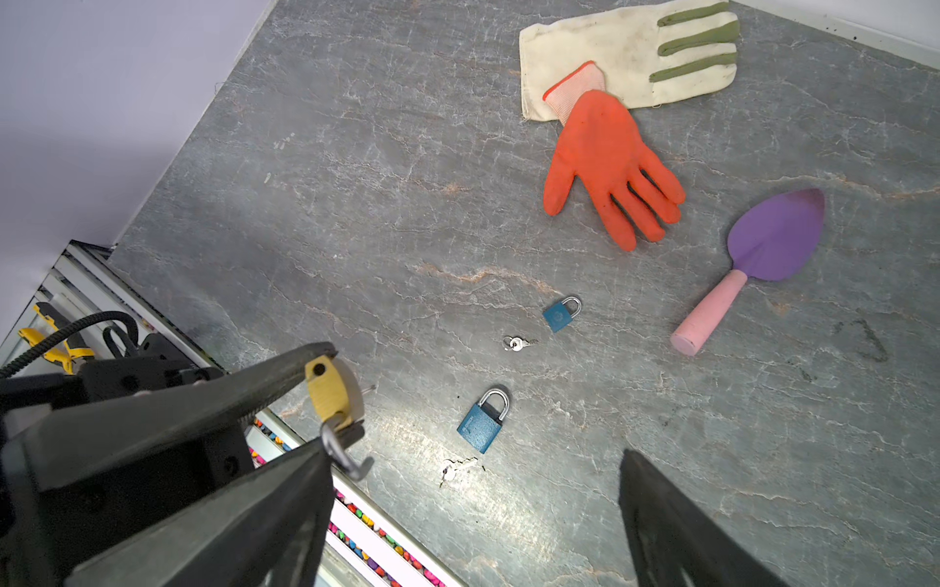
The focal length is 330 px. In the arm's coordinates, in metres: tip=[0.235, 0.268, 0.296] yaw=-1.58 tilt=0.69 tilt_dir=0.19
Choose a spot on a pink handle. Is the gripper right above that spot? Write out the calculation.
Pink handle: pixel (711, 312)
Going straight down, the gripper lands at: (512, 386)
Gap right in the picture ≈ 0.196 m
Gap up in the picture ≈ 0.068 m
Picture right, in the arm's axes = (cos(yaw), sin(yaw)) = (cos(-1.58), sin(-1.58)) = (-0.009, -1.000)
Picture up, in the arm's axes = (-sin(yaw), cos(yaw)) = (1.000, -0.009)
Move = gap right × picture right + gap up × picture up = 0.196 × (-0.009, -1.000) + 0.068 × (1.000, -0.009) = (0.066, -0.197) m
Target = tip + move = (0.235, 0.268) + (0.066, -0.197) = (0.301, 0.071) m
Length of the move = √(0.066² + (-0.197)²) = 0.208 m
Lined up (within 0.02 m)? 0.208 ≥ 0.02, so no
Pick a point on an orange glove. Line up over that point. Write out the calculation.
Orange glove: pixel (605, 163)
Going straight down, the gripper lands at: (512, 386)
Gap right in the picture ≈ 0.112 m
Gap up in the picture ≈ 0.230 m
Picture right, in the arm's axes = (cos(yaw), sin(yaw)) = (cos(-1.58), sin(-1.58)) = (-0.009, -1.000)
Picture up, in the arm's axes = (-sin(yaw), cos(yaw)) = (1.000, -0.009)
Move = gap right × picture right + gap up × picture up = 0.112 × (-0.009, -1.000) + 0.230 × (1.000, -0.009) = (0.229, -0.114) m
Target = tip + move = (0.235, 0.268) + (0.229, -0.114) = (0.464, 0.154) m
Length of the move = √(0.229² + (-0.114)²) = 0.256 m
Lined up before moving (within 0.02 m)? 0.256 ≥ 0.02, so no
